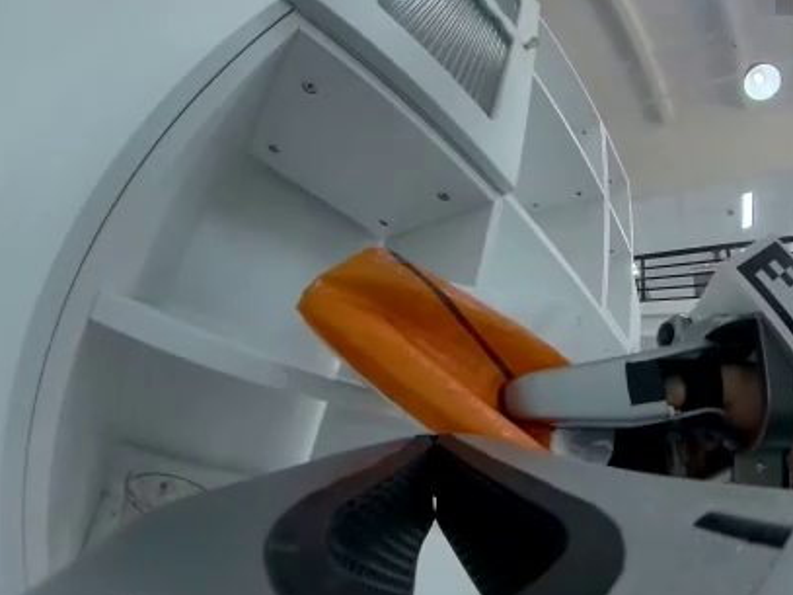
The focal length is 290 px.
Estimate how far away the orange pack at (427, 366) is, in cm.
15.1
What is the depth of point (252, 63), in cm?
15.5
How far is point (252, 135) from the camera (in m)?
0.309
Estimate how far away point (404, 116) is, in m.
0.246
